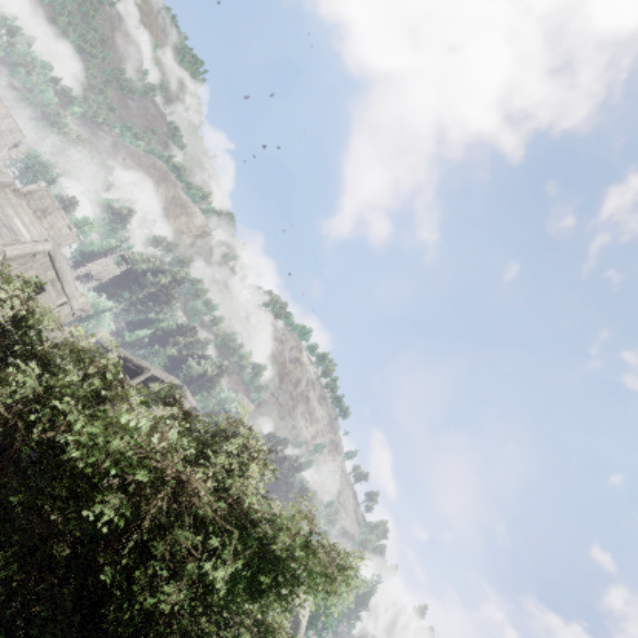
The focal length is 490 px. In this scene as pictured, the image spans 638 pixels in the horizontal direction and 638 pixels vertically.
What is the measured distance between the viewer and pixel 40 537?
6.63 m

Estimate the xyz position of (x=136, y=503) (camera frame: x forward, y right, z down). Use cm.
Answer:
(573, -205, 215)

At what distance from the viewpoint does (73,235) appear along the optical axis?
1965 inches

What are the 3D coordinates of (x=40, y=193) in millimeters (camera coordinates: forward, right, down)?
(47730, -24211, -10693)

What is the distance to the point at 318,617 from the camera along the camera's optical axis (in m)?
33.7

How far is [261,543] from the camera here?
690cm

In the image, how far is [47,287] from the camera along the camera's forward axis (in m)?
19.4

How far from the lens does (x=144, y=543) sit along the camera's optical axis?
5.94 metres

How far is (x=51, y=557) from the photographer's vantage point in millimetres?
7269

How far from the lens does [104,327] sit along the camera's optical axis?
231 ft

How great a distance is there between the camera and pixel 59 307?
19.5 metres
